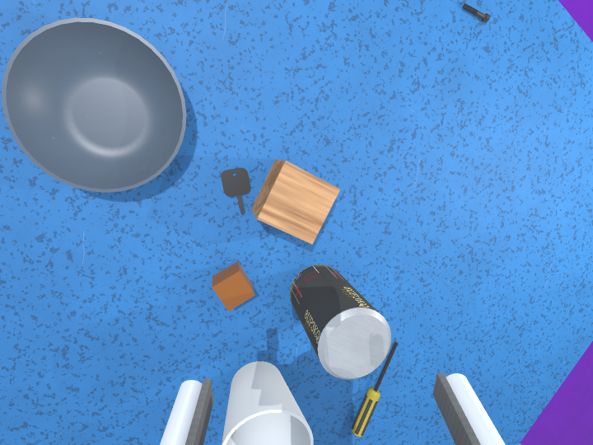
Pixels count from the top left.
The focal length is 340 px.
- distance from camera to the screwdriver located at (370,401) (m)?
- Around 0.428 m.
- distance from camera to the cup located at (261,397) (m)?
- Around 0.326 m.
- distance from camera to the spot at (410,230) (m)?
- Around 0.410 m.
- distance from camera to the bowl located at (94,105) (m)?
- Around 0.308 m.
